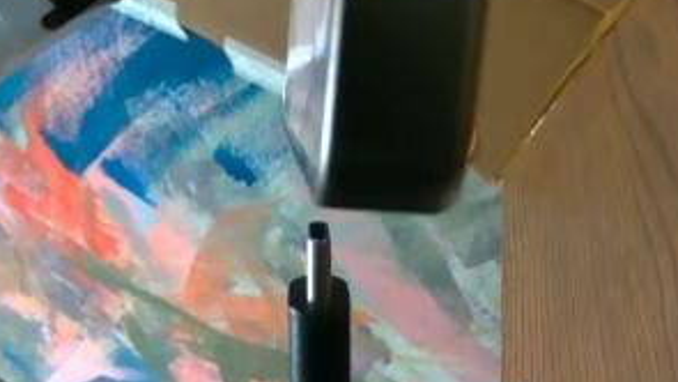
What depth does the camera see point <555, 330> at? No need to be exact.
538 mm.

From point <182, 263>, how far is point <171, 242>? No need to be exact.
37 mm.

Work out whether point <587, 111> or point <290, 199> is the more distant one.
Point <290, 199>.

How far into the scene is point <127, 70>, counting from the camera? No need to be exact.
896 mm.

Please determine whether point <182, 263> is closer to the camera than point <672, 139>.
No.

